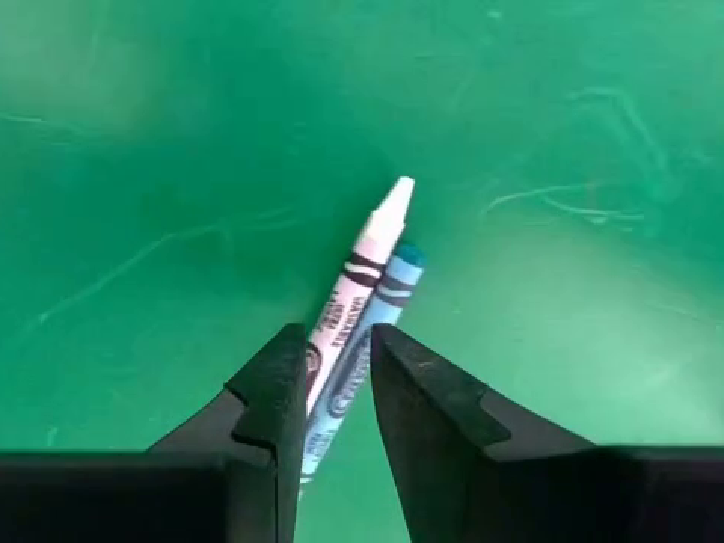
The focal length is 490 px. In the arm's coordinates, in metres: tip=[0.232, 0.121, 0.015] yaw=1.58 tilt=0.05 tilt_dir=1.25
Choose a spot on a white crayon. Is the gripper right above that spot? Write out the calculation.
White crayon: at (362, 278)
Where the gripper would land: (345, 324)
Error right in the picture: about 0.004 m
Error up in the picture: about 0.012 m
Picture right, in the arm's axes = (cos(yaw), sin(yaw)) = (cos(1.58), sin(1.58)) = (-0.009, 1.000)
Picture up, in the arm's axes = (-sin(yaw), cos(yaw)) = (-1.000, -0.009)
Move = error right * picture right + error up * picture up = 0.004 * (-0.009, 1.000) + 0.012 * (-1.000, -0.009) = (-0.012, 0.004) m
Goal = tip + move = (0.232, 0.121) + (-0.012, 0.004) = (0.220, 0.125) m
Distance to move = sqrt((-0.012)^2 + 0.004^2) = 0.013 m
Lined up (within 0.02 m)? 0.013 < 0.02, so yes
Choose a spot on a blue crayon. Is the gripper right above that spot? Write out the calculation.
Blue crayon: at (380, 302)
Where the gripper would land: (345, 324)
Error right in the picture: about 0.009 m
Error up in the picture: about 0.005 m
Picture right, in the arm's axes = (cos(yaw), sin(yaw)) = (cos(1.58), sin(1.58)) = (-0.009, 1.000)
Picture up, in the arm's axes = (-sin(yaw), cos(yaw)) = (-1.000, -0.009)
Move = error right * picture right + error up * picture up = 0.009 * (-0.009, 1.000) + 0.005 * (-1.000, -0.009) = (-0.005, 0.009) m
Goal = tip + move = (0.232, 0.121) + (-0.005, 0.009) = (0.227, 0.130) m
Distance to move = sqrt((-0.005)^2 + 0.009^2) = 0.010 m
Lined up (within 0.02 m)? 0.010 < 0.02, so yes
